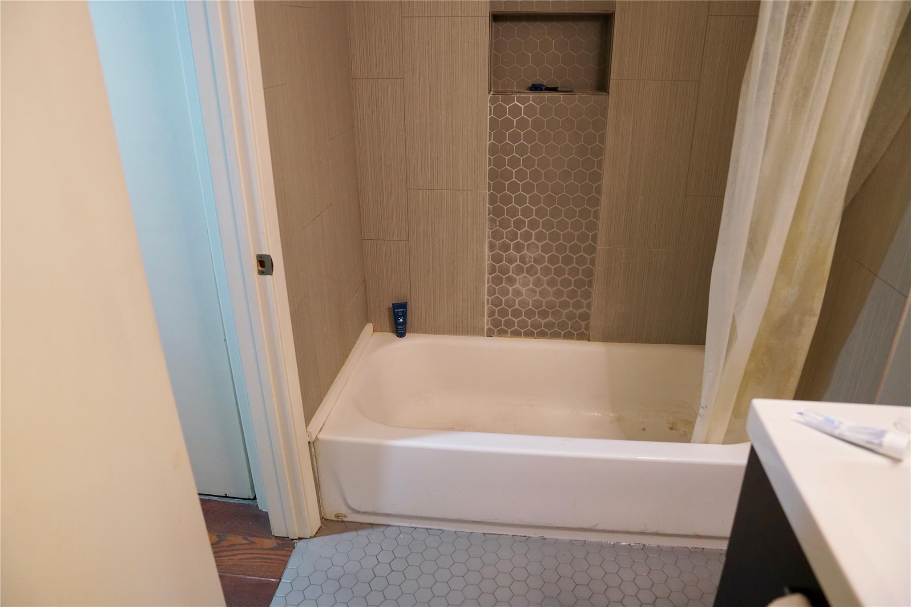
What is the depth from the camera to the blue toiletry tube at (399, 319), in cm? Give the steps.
Edge pixels: (399, 302), (399, 338)
Actual size across the view ≈ 15.0 cm
Apparent size = 338 - 302 = 36 px
Focal length ≈ 610 px
Distance = focal length · actual size / apparent size = 610 · 15.0 / 36 = 254.2 cm
